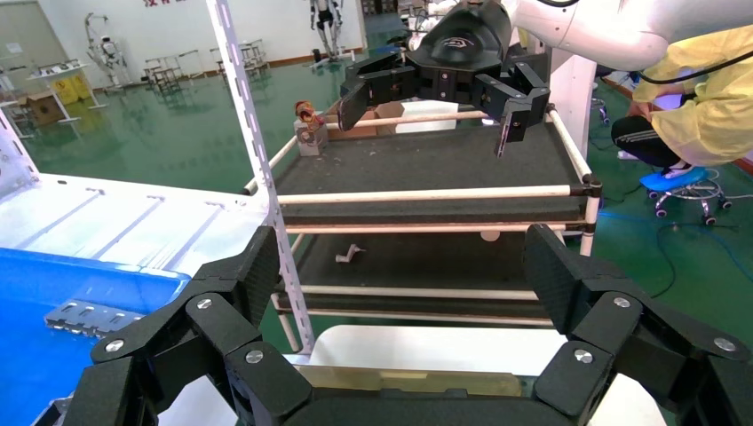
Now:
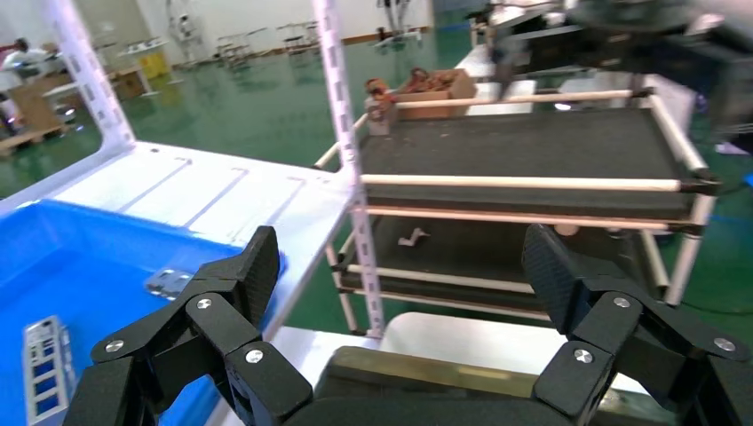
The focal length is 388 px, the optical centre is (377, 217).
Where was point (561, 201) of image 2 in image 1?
[477, 210]
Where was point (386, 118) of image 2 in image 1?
[316, 139]
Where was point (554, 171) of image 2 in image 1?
[471, 183]
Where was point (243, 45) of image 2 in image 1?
[173, 68]
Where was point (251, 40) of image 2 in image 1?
[182, 62]
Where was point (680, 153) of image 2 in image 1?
[573, 161]
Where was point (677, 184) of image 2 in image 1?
[568, 188]
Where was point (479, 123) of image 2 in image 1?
[404, 141]
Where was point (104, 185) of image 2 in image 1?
[4, 220]
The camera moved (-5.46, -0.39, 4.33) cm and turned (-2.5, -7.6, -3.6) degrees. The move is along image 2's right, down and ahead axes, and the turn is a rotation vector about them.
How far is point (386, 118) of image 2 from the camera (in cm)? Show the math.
Match in image 1: (316, 139)
Lens distortion: small
With the camera's turn undone = (316, 139) rotated by (2.5, 7.6, 3.6) degrees = (373, 120)
Parallax in x = 373 - 386 = -13 px
Pixels from centre = 373 - 377 = -4 px
Depth = (focal length × move right - pixels from centre × move ahead) / parallax = (388 × (-5.46) - (-4) × 4.33) / (-13) = (-2118.48 - (-17.32)) / (-13) = -2101.16 / (-13) = 161.6 cm
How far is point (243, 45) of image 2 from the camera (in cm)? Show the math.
Match in image 1: (173, 68)
Lens distortion: small
With the camera's turn undone = (173, 68) rotated by (2.5, 7.6, 3.6) degrees = (241, 47)
Parallax in x = 241 - 243 = -2 px, too small to triangulate
Estimated depth ≈ 619.3 cm
